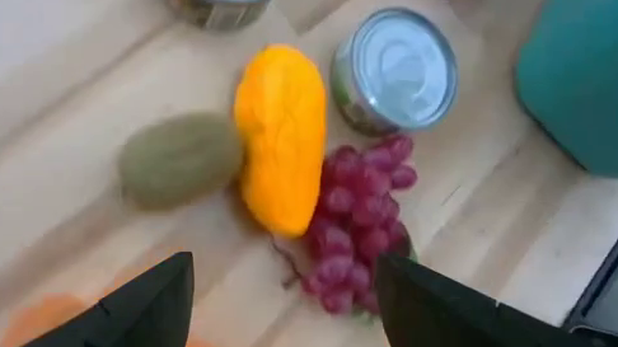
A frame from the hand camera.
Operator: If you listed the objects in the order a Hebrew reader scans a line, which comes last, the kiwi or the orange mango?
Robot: The kiwi
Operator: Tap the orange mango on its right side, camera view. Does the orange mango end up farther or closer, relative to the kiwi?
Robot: Closer
